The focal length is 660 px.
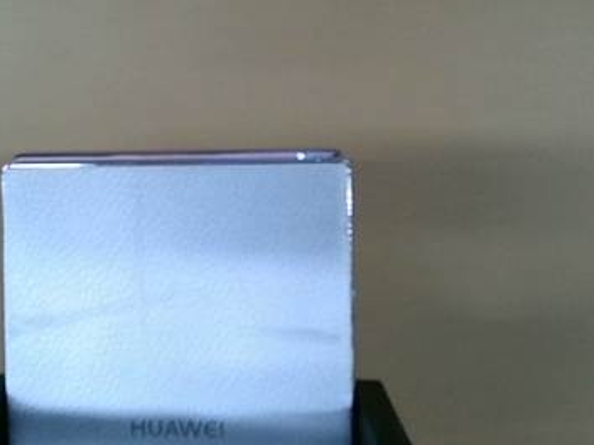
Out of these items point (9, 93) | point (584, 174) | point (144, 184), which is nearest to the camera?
point (144, 184)

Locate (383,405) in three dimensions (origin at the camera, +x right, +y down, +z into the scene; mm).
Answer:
(18, 38, 141)

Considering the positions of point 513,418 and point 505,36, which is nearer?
point 505,36

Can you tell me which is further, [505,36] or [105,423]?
[505,36]

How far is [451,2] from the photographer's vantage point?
218 millimetres

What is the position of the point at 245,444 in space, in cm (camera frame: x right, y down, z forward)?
(-1.1, 4.5, 13.8)

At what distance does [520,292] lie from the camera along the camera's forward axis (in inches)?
9.45

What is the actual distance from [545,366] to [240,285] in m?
0.155

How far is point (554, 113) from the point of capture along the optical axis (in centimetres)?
22.9

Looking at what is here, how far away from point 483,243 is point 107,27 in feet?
0.488

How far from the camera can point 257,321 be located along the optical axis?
13.5cm

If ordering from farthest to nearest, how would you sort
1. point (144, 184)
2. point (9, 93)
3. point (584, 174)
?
1. point (584, 174)
2. point (9, 93)
3. point (144, 184)

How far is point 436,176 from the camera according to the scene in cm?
22.9

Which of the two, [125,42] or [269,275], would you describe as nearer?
[269,275]

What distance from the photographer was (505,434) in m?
0.250

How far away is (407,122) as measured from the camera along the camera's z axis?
0.736 feet

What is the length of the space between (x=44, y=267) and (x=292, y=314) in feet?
0.170

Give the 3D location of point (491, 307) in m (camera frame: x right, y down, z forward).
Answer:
(0.068, 0.029, 0.240)

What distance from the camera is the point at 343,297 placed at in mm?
136

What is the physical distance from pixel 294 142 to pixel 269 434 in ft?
0.361

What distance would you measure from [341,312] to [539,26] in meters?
0.140

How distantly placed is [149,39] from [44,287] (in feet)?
0.356

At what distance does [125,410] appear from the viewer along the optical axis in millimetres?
136
